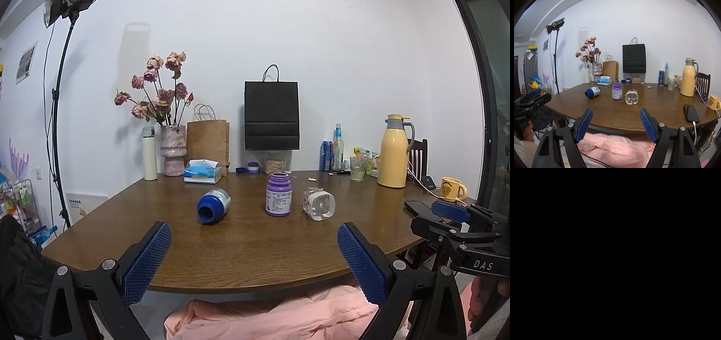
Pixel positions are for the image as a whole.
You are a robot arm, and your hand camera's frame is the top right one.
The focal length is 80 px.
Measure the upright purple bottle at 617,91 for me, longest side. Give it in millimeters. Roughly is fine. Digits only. 108
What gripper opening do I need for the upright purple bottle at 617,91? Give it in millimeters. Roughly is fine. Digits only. 60
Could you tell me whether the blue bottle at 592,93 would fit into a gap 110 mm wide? Yes
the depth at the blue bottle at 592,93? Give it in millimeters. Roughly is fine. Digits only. 471
